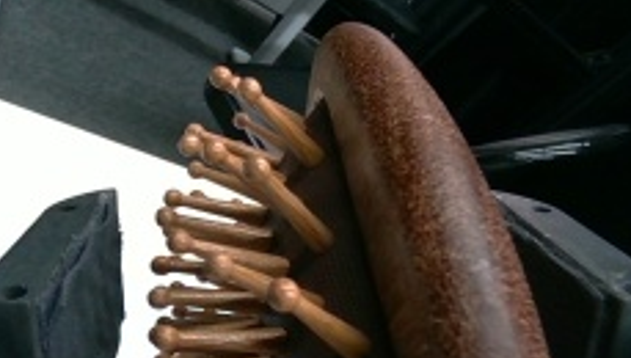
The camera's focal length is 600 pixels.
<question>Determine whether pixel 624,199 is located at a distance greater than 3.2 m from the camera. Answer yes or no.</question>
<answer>No.</answer>
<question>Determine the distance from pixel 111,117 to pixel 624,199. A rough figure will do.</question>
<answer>1.1 m.</answer>
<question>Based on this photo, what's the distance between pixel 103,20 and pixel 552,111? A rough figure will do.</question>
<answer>1.1 m.</answer>
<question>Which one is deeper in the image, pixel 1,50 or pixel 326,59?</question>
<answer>Pixel 1,50.</answer>
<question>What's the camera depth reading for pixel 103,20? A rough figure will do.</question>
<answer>1.6 m.</answer>
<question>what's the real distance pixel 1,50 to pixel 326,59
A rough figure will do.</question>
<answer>1.4 m.</answer>
